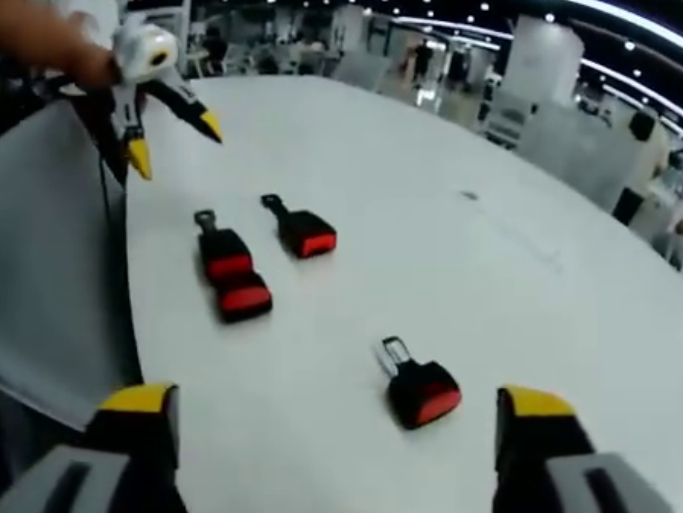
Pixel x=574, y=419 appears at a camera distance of 3 inches.
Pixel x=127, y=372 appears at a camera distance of 9 inches.
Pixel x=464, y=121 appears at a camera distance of 185 inches.
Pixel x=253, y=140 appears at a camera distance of 27 inches.
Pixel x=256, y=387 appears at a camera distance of 10 inches.
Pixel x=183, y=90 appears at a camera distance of 13 inches.
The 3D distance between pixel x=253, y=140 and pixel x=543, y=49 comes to 219 inches.
